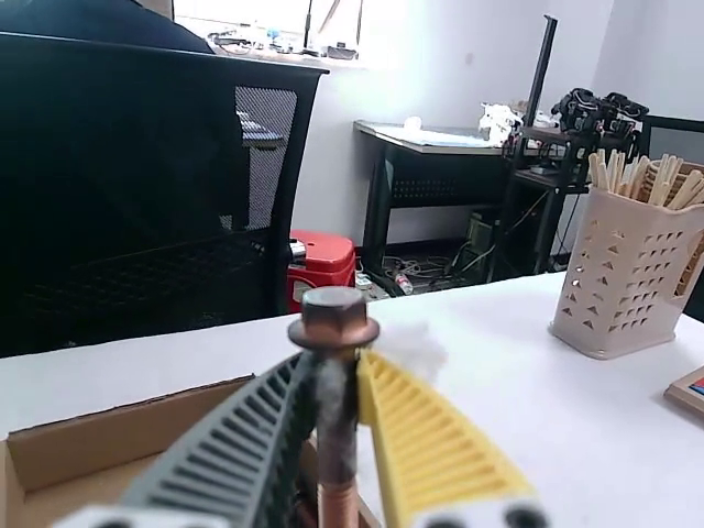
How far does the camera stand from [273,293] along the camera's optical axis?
87.8cm

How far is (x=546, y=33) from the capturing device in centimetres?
178.8

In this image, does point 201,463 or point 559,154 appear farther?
point 559,154

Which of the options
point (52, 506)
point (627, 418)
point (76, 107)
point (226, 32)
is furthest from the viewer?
point (226, 32)

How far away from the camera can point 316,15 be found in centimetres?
191.9

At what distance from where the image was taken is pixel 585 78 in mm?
2440

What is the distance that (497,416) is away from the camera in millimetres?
397

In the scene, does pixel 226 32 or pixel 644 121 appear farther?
pixel 226 32

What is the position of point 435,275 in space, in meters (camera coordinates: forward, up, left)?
(2.250, -0.055, -0.370)

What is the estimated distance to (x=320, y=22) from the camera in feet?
6.34

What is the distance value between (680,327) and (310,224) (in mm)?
1754

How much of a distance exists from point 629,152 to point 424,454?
1.91 metres

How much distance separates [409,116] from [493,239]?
65.4cm

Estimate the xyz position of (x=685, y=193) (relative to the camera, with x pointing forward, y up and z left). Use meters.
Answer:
(0.432, 0.061, -0.289)

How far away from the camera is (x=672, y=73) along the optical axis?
210.0 cm

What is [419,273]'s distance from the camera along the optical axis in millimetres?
2260

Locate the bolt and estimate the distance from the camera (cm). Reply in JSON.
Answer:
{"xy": [332, 321], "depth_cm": 11.2}

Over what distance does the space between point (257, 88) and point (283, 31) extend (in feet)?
4.58
